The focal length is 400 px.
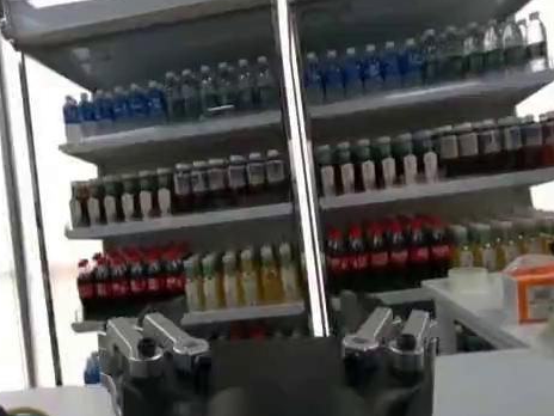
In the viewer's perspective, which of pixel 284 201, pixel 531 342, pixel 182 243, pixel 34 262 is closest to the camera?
pixel 531 342

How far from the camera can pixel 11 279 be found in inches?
85.20

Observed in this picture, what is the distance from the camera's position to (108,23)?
140.7 centimetres

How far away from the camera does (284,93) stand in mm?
1349

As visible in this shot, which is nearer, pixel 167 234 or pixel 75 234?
pixel 75 234

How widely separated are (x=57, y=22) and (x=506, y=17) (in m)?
1.817

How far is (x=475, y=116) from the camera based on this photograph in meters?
1.699

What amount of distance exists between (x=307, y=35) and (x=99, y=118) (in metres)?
0.947

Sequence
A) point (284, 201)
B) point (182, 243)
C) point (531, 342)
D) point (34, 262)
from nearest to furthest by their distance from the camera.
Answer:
point (531, 342), point (284, 201), point (182, 243), point (34, 262)

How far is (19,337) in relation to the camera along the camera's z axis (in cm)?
212.3

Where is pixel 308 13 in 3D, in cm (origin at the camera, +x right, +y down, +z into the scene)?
(12.4, -77.3, 160.8)

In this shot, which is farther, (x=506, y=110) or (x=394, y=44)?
(x=506, y=110)

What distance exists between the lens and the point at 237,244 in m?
1.781

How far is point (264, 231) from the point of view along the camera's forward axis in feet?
5.874

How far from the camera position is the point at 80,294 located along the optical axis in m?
1.488

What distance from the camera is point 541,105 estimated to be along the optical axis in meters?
1.858

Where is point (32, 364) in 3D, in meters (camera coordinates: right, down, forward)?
(-1.376, 0.877, 2.107)

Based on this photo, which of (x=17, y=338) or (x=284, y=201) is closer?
(x=284, y=201)

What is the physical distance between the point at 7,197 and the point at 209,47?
1482 millimetres

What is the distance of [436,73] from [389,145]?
323mm

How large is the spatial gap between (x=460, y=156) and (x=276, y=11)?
32.08 inches

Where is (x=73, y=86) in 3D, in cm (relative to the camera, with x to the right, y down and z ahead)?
(-112.6, -66.8, 213.1)

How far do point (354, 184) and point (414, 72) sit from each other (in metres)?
0.473
